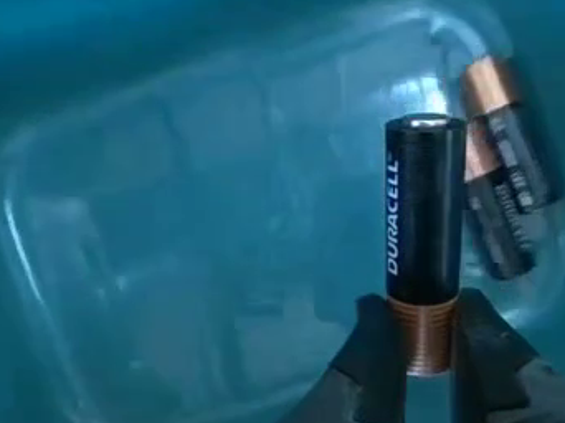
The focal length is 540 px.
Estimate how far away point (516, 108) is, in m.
0.16
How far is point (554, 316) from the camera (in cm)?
16.6
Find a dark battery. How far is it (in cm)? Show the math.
Location: (489, 88)
Opposite edges: (474, 61), (537, 207)
Span in pixels = √((537 − 474)² + (207 − 61)²) = 159 px
True span ≈ 4.8 cm
Depth = focal length × true span / span in pixels = 540 × 4.8 / 159 = 16.3 cm
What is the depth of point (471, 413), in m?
0.06
